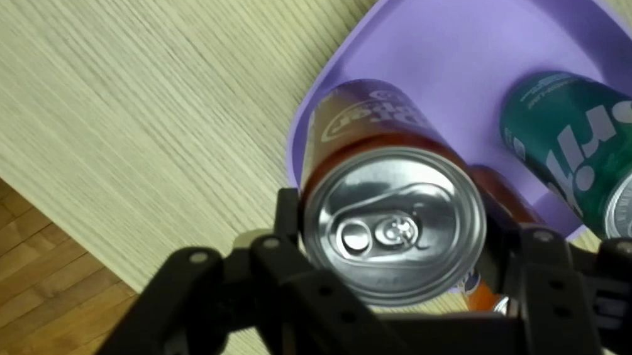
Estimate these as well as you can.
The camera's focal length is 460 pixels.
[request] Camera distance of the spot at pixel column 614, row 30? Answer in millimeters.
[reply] 241 millimeters
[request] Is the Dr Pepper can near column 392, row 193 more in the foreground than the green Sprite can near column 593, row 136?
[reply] yep
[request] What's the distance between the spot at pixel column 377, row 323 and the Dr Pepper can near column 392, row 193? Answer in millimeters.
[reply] 56 millimeters
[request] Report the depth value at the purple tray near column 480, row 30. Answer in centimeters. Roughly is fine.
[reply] 26 centimeters
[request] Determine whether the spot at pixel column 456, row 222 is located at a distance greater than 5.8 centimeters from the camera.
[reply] yep
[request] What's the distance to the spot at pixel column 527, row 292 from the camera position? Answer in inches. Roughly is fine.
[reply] 4 inches
